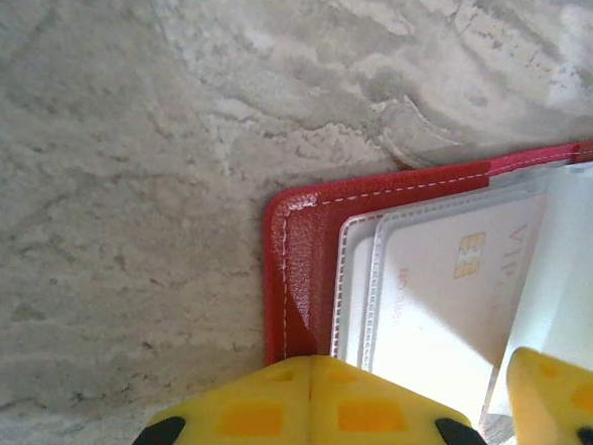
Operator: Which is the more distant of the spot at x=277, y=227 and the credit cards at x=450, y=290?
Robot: The credit cards at x=450, y=290.
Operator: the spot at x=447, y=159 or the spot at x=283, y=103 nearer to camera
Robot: The spot at x=283, y=103.
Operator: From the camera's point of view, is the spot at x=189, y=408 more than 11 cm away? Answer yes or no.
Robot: No.
